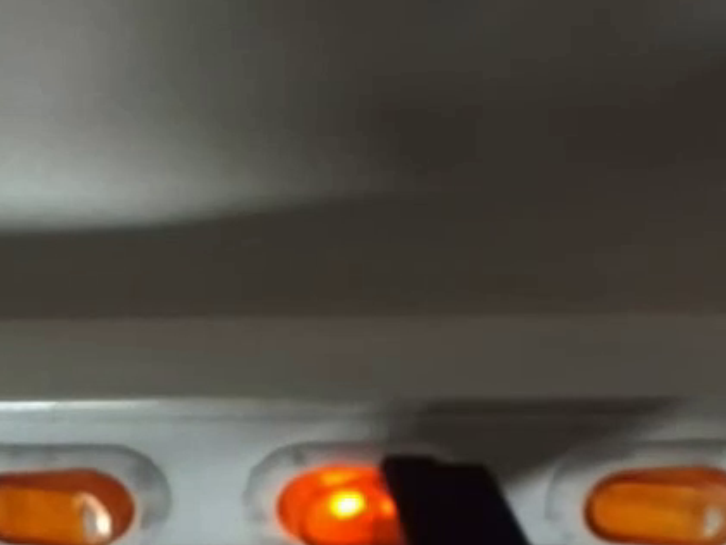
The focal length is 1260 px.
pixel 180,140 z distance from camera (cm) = 18.8
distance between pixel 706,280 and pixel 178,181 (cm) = 8.3
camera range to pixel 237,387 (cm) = 16.7
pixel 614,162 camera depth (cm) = 19.7
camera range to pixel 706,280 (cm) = 20.4
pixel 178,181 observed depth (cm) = 19.0
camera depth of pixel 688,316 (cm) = 19.2
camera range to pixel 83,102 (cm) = 18.5
